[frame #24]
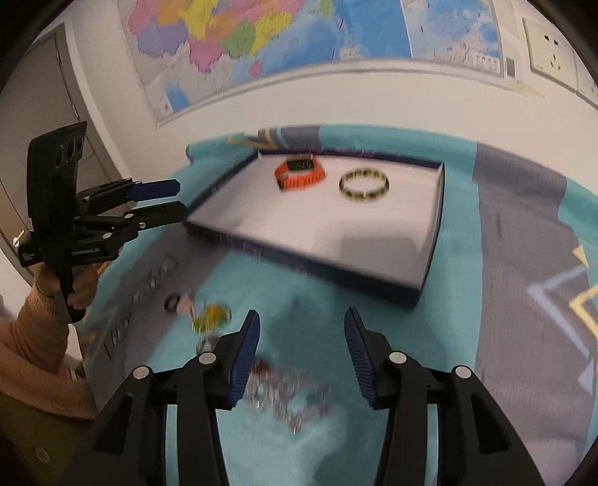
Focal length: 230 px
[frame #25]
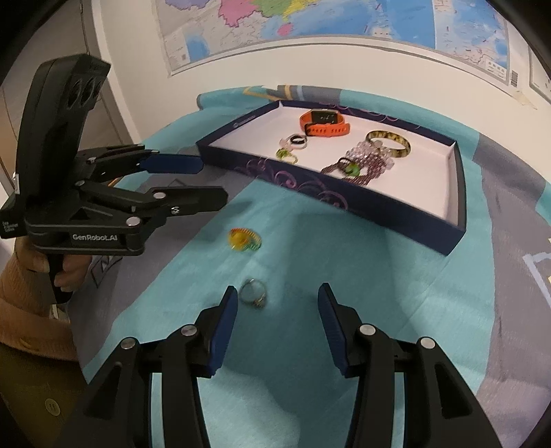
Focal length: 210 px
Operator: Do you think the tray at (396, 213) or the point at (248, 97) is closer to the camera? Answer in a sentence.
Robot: I'd say the tray at (396, 213).
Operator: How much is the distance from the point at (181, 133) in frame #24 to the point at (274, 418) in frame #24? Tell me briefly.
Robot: approx 74.1 cm
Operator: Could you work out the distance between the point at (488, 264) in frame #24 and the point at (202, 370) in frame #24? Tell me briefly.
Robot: approx 22.3 cm
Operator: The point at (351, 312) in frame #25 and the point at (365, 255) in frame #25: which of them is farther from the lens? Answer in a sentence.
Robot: I think the point at (365, 255) in frame #25.
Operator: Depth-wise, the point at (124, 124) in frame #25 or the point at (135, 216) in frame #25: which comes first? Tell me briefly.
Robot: the point at (135, 216) in frame #25
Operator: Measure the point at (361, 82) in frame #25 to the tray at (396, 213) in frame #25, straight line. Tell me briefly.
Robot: Just about 29.7 cm.
